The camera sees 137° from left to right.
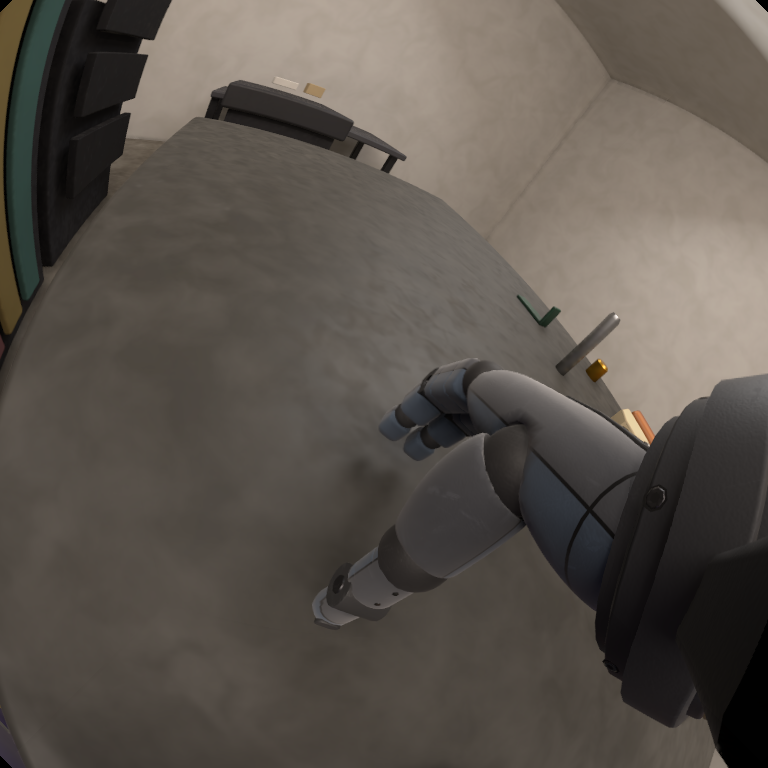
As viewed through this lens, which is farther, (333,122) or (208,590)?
(333,122)

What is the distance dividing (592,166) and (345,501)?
550.6cm

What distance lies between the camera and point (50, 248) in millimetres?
787

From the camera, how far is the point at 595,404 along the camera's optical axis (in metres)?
0.479

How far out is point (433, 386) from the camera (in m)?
0.140

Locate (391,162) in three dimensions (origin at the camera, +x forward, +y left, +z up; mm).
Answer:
(2493, -69, 2046)

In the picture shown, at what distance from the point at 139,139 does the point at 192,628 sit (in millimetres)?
4227

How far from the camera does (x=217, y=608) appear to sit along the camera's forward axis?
0.098m

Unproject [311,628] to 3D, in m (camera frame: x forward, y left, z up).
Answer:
(0.111, 0.032, -0.107)

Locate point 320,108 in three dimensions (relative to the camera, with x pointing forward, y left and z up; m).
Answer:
(1.360, 0.367, 1.594)

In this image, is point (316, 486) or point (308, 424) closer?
point (316, 486)

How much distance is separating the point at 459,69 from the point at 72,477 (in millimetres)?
4692

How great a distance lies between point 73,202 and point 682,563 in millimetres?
2004

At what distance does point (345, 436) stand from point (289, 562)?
0.083 m

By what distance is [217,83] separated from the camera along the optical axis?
195.6 centimetres

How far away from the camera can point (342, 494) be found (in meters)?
0.164

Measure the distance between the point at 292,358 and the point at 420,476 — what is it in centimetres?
11.3

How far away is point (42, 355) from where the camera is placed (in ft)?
0.354

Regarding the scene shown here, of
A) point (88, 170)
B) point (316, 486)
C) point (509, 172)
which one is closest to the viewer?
point (316, 486)

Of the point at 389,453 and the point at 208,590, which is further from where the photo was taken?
the point at 389,453

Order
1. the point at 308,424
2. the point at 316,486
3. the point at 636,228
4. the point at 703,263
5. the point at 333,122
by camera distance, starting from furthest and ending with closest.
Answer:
the point at 636,228 > the point at 703,263 > the point at 333,122 > the point at 308,424 > the point at 316,486

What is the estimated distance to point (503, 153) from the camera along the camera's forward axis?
3.707 m

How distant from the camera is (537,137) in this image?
3.528 m
